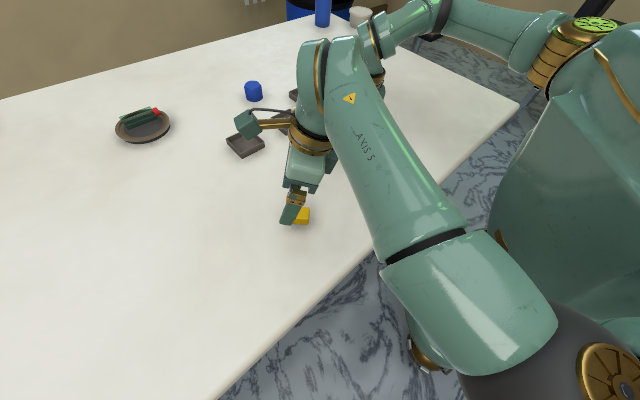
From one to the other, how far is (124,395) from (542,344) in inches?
19.29

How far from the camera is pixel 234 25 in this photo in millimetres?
2144

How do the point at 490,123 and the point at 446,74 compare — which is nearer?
the point at 490,123

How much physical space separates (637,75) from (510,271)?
38.5cm

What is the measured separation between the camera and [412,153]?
0.190 meters

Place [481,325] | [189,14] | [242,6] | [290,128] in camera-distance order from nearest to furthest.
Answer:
[481,325] < [290,128] < [189,14] < [242,6]

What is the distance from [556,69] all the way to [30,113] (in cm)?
121.3

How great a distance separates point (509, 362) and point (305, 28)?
1.288m

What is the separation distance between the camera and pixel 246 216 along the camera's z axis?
1.700 feet

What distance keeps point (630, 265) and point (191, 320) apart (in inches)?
24.60

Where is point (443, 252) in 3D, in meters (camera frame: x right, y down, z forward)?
(0.074, 0.031, 0.144)

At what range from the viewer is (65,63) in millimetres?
1593

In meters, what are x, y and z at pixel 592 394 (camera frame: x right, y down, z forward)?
(0.124, 0.088, 0.110)

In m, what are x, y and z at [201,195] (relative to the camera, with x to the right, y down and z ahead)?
(-0.265, -0.010, 0.541)

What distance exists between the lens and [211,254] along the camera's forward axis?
0.466 metres

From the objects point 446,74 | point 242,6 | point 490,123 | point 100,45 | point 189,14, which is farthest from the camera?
point 242,6

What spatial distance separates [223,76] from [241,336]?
79.4 centimetres

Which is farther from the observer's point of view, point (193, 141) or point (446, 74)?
point (446, 74)

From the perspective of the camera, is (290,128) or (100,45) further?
(100,45)

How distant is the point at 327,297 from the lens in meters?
1.151

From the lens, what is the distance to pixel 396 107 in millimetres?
781

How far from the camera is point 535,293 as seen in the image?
137 millimetres

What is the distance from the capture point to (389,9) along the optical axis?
3239 mm
